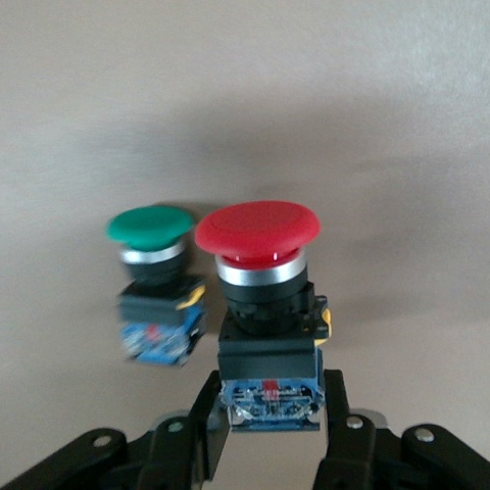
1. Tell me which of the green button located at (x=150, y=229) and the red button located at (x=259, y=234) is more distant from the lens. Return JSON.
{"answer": "green button"}
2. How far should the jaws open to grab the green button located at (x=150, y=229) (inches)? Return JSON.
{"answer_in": 1.5}
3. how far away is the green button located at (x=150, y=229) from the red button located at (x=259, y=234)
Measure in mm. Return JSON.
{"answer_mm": 88}
